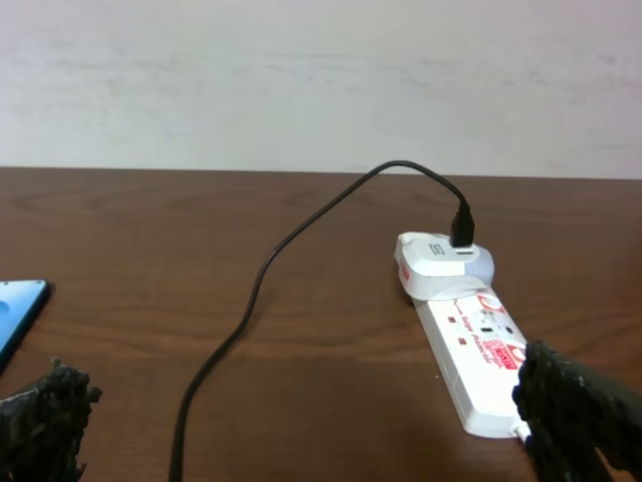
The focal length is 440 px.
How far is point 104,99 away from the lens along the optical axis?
54.2 centimetres

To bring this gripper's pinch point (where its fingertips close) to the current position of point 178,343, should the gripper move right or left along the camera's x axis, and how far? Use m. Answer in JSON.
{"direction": "left", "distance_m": 0.101}

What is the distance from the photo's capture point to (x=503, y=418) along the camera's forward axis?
0.268 meters

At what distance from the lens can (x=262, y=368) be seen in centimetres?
31.0

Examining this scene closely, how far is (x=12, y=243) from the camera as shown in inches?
16.69

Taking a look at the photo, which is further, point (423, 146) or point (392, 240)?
point (423, 146)

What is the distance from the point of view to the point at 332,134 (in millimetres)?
590

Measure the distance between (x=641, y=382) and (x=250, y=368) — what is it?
277 mm

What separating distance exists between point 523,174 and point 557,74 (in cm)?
13.7

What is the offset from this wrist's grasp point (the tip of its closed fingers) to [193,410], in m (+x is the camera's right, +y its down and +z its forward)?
(-0.076, 0.076, 0.181)

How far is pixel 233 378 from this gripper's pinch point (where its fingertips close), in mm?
222

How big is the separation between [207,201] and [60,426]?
1.500 feet

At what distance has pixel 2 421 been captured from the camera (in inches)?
2.78

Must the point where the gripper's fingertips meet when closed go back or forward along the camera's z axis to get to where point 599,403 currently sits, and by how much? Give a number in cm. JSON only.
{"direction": "back", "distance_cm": 2.3}

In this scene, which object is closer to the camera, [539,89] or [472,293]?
[472,293]

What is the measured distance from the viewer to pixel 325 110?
1.879 ft

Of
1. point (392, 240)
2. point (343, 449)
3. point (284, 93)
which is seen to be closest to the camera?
point (343, 449)

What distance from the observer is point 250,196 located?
21.31 inches

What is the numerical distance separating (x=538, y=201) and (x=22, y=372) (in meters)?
0.583

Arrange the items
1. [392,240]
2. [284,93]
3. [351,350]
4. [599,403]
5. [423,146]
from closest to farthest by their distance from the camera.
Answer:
[599,403]
[351,350]
[392,240]
[284,93]
[423,146]

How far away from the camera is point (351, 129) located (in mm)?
589

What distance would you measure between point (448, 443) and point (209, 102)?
473 mm

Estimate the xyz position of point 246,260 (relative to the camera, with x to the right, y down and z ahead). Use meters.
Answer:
(-0.073, 0.019, 0.423)

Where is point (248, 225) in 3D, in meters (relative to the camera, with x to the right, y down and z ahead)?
(-0.082, -0.017, 0.479)

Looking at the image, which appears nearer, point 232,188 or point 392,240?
point 392,240

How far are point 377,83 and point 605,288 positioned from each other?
0.340m

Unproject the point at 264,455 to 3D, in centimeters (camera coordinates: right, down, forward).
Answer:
(-3.4, 12.7, 25.4)
